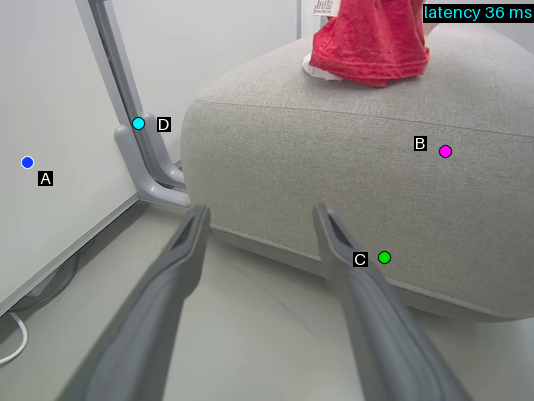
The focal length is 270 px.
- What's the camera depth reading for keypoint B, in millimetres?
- 261 mm
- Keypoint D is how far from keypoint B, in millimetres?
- 608 mm
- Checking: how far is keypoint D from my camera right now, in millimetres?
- 620 mm
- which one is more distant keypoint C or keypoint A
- keypoint A
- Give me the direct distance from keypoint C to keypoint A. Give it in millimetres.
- 565 mm
